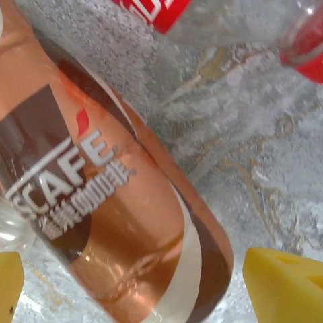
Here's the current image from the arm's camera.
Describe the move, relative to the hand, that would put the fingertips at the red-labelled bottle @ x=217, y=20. Right by 38 mm, then up by 79 mm, then forward by 61 mm.
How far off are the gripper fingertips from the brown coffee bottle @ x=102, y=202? 30 mm.
